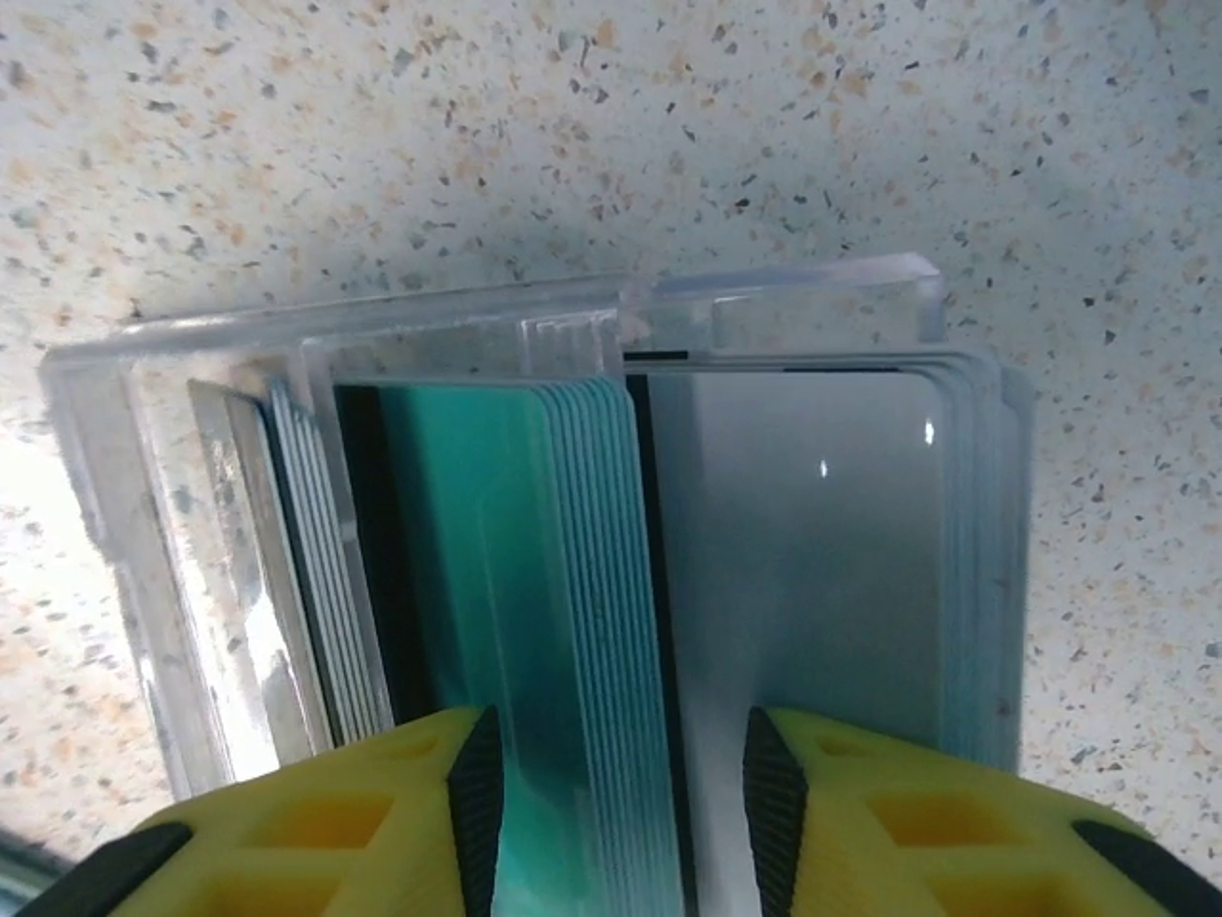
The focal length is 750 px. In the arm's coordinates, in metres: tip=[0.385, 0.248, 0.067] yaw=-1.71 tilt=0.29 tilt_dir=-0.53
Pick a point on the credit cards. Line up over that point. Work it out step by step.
Credit cards: pixel (480, 554)
Spot straight below the gripper: (624, 744)
Error right in the picture ≈ -0.016 m
Error up in the picture ≈ 0.024 m
Picture right, in the arm's axes = (cos(yaw), sin(yaw)) = (cos(-1.71), sin(-1.71)) = (-0.139, -0.990)
Picture up, in the arm's axes = (-sin(yaw), cos(yaw)) = (0.990, -0.139)
Move = error right × picture right + error up × picture up = -0.016 × (-0.139, -0.990) + 0.024 × (0.990, -0.139) = (0.026, 0.013) m
New position = tip + move = (0.385, 0.248) + (0.026, 0.013) = (0.411, 0.261) m
Length of the move = √(0.026² + 0.013²) = 0.029 m
Lined up to begin with (within 0.02 m)? 0.029 ≥ 0.02, so no
